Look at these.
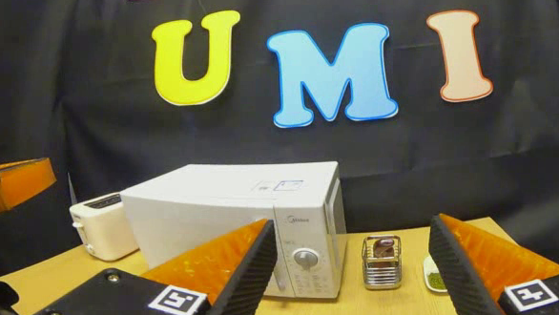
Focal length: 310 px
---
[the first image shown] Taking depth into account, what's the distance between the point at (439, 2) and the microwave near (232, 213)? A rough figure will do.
829 millimeters.

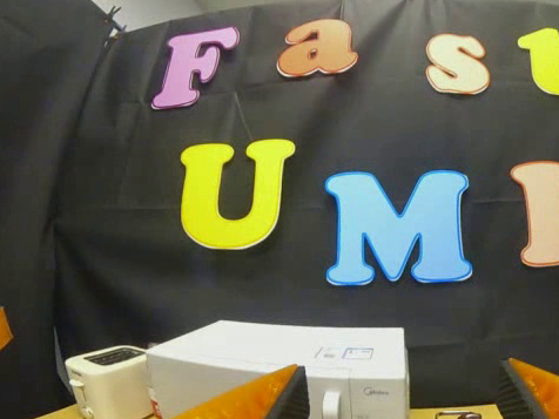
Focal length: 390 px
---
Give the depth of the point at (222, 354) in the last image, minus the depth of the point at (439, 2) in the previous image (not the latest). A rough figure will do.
-139 millimeters.

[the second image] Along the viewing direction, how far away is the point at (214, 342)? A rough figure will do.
632 millimeters.

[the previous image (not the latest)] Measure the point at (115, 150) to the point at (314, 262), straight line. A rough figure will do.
846 millimeters.

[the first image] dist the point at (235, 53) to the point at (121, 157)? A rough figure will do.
586 millimeters.

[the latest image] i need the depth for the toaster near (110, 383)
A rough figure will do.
624 millimeters.

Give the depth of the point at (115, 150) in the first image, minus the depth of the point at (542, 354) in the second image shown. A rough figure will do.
331 millimeters.

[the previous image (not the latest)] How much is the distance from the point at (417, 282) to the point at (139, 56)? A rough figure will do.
1073 millimeters.

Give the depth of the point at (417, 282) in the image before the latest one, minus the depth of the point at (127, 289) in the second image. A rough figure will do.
-509 millimeters.

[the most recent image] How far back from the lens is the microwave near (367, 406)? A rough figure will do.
442 millimeters.

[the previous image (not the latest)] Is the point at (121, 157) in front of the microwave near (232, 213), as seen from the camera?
No.

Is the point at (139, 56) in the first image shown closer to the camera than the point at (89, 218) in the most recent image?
Yes.

